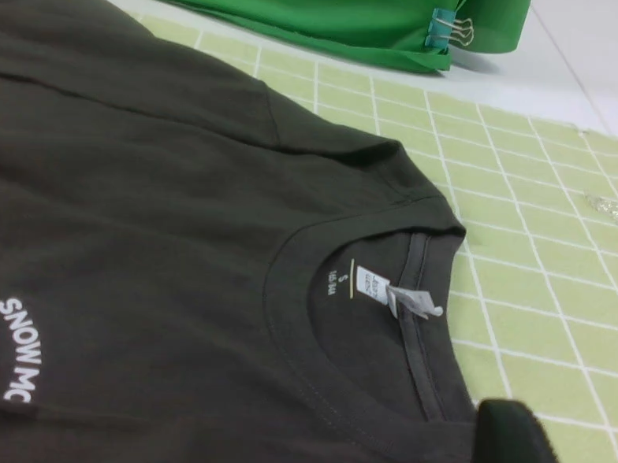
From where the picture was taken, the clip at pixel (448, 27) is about 0.64 meters away.
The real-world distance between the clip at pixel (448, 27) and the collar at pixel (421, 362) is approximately 0.40 meters.
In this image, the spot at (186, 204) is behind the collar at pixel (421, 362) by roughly 0.06 meters.
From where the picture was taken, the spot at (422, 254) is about 0.40 meters away.
